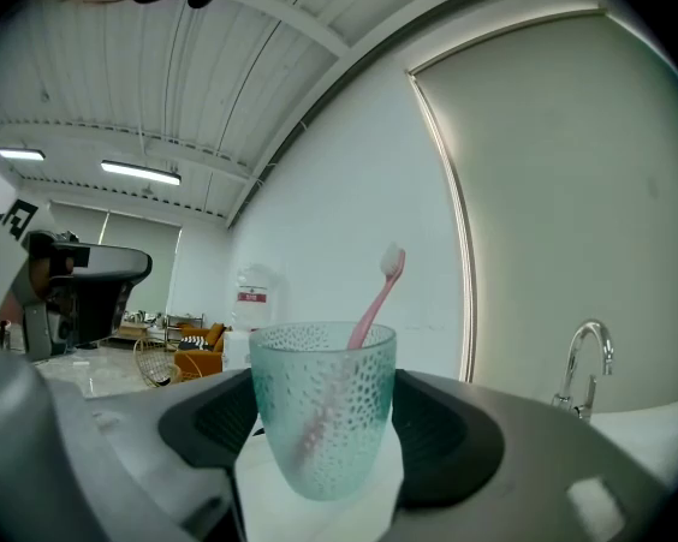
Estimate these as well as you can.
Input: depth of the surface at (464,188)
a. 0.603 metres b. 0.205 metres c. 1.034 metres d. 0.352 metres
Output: a
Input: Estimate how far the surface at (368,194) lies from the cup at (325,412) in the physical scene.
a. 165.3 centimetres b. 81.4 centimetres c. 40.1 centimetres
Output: b
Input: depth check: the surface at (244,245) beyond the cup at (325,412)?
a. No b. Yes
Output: b
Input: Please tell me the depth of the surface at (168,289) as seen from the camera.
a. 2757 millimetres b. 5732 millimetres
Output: a
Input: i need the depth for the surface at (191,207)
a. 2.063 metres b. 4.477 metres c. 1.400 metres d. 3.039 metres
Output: d
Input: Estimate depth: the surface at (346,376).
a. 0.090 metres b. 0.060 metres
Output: b
